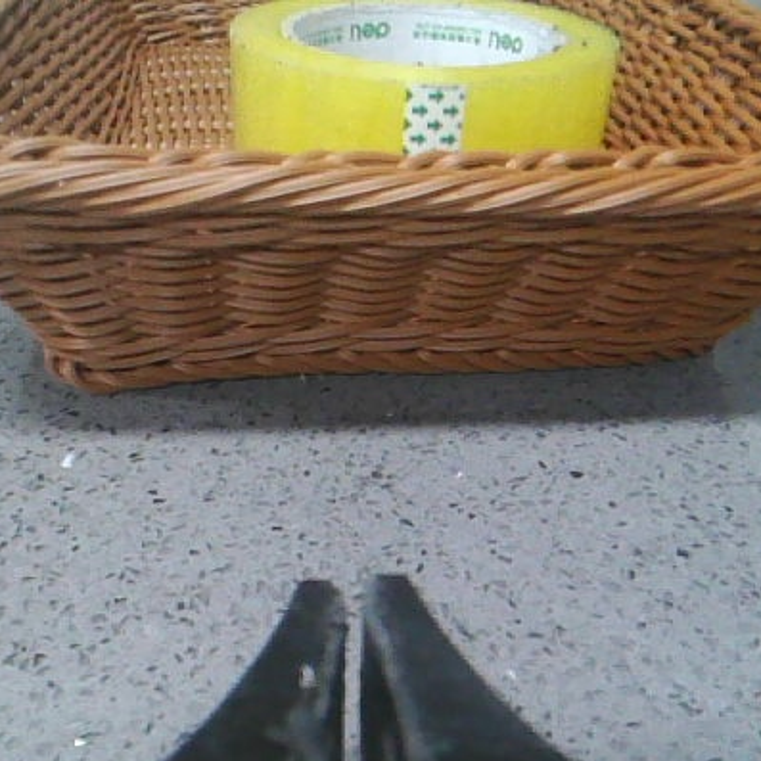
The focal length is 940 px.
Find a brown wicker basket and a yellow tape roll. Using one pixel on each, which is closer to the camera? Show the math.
Brown wicker basket: pixel (288, 278), depth: about 20.4 cm
Yellow tape roll: pixel (332, 75), depth: about 23.7 cm
Depths: 20.4 < 23.7
Closer to the camera: brown wicker basket
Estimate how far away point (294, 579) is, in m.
0.185
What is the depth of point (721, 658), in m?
0.172
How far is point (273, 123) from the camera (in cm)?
25.4
